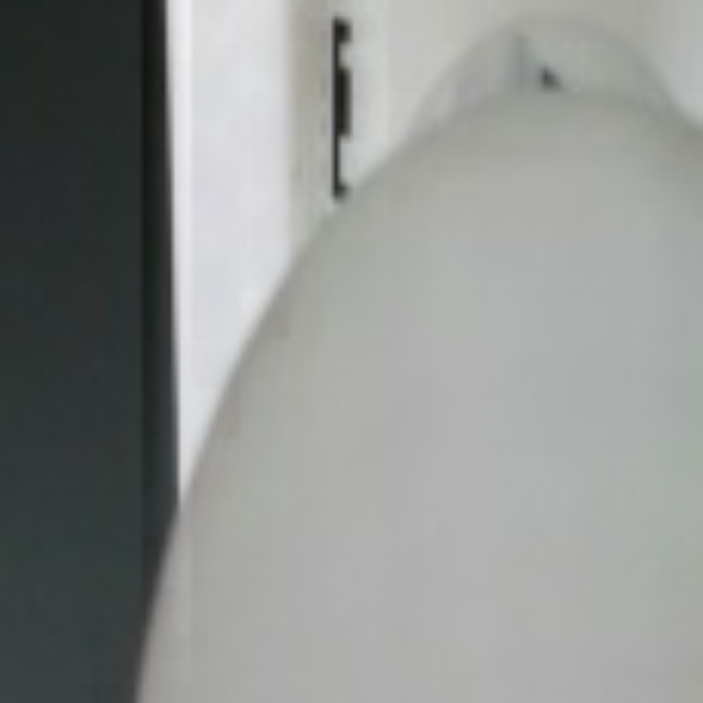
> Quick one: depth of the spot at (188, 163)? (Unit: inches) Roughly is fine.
7 in
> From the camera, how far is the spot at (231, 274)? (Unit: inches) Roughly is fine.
7 in
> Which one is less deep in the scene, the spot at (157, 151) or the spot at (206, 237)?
the spot at (206, 237)
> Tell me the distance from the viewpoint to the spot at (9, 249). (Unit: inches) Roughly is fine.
8 in
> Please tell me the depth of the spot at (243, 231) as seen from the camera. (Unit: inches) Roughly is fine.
7 in
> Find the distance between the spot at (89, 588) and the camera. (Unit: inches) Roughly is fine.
9 in
